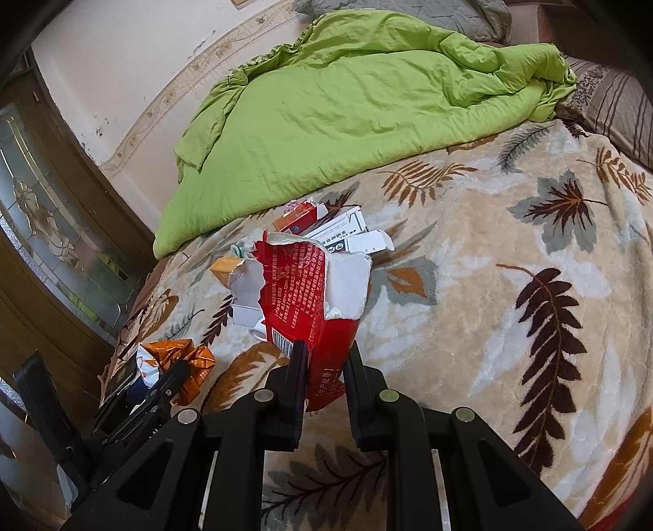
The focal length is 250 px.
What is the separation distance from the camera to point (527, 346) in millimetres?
129

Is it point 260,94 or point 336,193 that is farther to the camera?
point 260,94

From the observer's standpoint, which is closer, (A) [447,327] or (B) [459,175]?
(A) [447,327]

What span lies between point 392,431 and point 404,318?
15.2 centimetres

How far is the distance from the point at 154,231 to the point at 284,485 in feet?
4.27

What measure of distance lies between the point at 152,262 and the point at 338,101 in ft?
3.60

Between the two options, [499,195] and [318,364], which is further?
[499,195]

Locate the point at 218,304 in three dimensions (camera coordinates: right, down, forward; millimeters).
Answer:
(-160, 34, 364)

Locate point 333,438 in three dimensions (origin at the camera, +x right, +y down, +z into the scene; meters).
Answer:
(0.009, 0.115, 0.160)

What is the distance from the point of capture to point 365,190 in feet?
1.28

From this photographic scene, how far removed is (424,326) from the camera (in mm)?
190

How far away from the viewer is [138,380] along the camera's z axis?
17.3 cm

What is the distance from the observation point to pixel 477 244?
0.21m

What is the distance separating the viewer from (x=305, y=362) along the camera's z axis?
101mm

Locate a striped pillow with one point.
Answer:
[612, 102]

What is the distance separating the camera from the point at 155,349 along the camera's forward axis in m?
0.18

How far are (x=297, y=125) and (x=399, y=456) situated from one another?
0.61m

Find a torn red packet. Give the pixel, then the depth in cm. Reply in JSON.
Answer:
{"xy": [302, 293], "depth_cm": 13.0}

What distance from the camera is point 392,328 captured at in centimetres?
20.6
